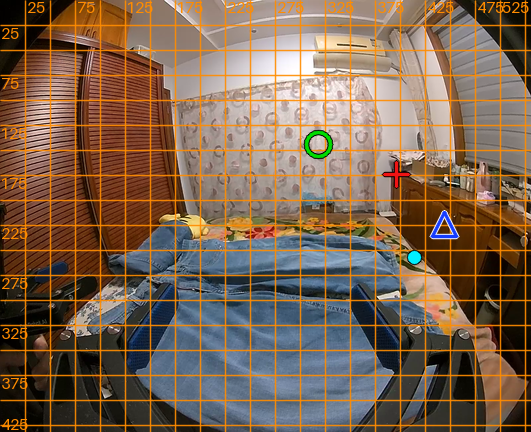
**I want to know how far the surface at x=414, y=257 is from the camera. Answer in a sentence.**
From the lens, the surface at x=414, y=257 is about 0.83 m away.

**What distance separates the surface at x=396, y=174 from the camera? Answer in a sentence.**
From the lens, the surface at x=396, y=174 is about 1.88 m away.

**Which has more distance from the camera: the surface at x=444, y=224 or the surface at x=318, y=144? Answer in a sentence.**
Of the surface at x=318, y=144 and the surface at x=444, y=224, the more remote from the camera is the surface at x=318, y=144.

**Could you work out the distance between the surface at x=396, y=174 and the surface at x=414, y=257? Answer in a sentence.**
Measured point to point, the surface at x=396, y=174 and the surface at x=414, y=257 are 1.44 m apart.

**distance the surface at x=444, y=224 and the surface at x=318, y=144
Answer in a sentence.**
Measured point to point, the surface at x=444, y=224 and the surface at x=318, y=144 are 1.45 m apart.

